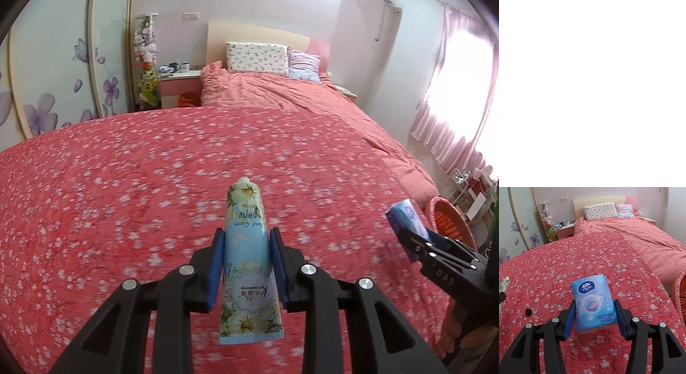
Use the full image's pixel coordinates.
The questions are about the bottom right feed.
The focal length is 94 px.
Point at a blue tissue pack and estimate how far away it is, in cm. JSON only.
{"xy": [594, 301], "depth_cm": 10.6}
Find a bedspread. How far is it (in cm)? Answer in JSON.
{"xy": [550, 264], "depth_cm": 25.4}
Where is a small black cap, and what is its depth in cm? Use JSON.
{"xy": [528, 312], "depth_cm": 14.4}
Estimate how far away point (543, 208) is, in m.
1.325
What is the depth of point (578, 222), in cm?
150.6
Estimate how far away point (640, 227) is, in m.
1.164
